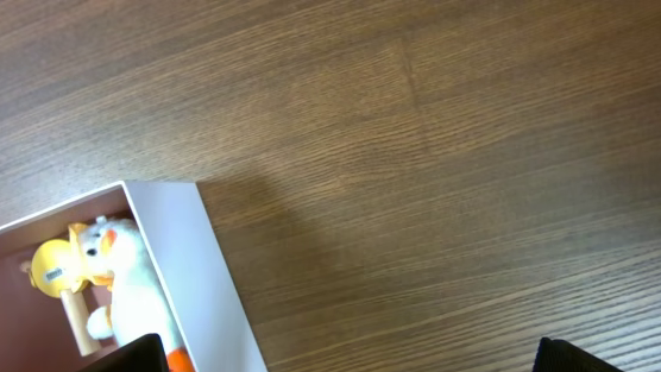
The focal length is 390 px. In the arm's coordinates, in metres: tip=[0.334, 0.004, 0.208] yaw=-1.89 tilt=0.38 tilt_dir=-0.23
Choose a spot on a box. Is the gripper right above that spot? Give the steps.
Box: pixel (32, 357)
Spot straight below the gripper: (371, 243)
Offset right in the picture ≈ -0.294 m
Offset up in the picture ≈ -0.101 m
Picture right, in the arm's axes = (cos(yaw), sin(yaw)) = (cos(-1.89), sin(-1.89)) = (-0.314, -0.949)
Picture up, in the arm's axes = (-sin(yaw), cos(yaw)) = (0.949, -0.314)
Move = offset right × picture right + offset up × picture up = -0.294 × (-0.314, -0.949) + (-0.101) × (0.949, -0.314) = (-0.004, 0.311) m
Target = tip + move = (0.334, 0.004) + (-0.004, 0.311) = (0.330, 0.315) m
Distance to move = √((-0.004)² + 0.311²) = 0.311 m
Lined up (within 0.02 m)? 0.311 ≥ 0.02, so no
